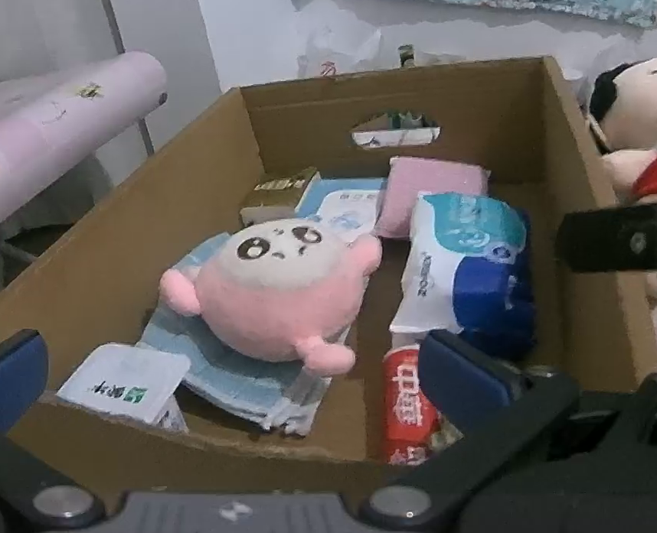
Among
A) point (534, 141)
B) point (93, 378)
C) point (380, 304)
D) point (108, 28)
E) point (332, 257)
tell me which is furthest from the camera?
point (108, 28)

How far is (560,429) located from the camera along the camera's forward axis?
0.281 feet

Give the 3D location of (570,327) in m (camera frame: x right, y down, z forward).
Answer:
(0.130, 0.035, 0.282)

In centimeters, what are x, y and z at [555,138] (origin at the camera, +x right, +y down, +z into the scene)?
(15.9, -8.3, 36.2)

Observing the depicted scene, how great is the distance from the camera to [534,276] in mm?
364

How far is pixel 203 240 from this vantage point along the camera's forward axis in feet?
1.369

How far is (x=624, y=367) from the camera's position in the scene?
16.1 cm

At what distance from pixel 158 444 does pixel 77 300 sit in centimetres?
15.0

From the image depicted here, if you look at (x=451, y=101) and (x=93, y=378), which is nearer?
(x=93, y=378)

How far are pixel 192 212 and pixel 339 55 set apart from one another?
1.419 m

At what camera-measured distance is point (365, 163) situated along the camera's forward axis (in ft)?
1.634

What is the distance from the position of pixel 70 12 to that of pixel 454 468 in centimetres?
153.1

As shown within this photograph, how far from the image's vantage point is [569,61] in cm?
160.2

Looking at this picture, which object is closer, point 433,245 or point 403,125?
point 433,245

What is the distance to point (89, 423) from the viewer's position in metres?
0.178

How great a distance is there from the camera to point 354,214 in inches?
17.26

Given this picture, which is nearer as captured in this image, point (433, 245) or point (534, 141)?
point (433, 245)

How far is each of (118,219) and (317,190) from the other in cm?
19.8

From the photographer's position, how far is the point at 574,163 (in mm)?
286

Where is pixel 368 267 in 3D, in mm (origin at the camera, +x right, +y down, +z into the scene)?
(24, 1, 342)

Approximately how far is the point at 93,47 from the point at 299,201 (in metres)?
1.202

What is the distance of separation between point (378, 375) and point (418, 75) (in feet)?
0.852

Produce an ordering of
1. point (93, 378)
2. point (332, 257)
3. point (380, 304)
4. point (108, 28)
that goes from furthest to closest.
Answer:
point (108, 28) > point (380, 304) > point (332, 257) > point (93, 378)
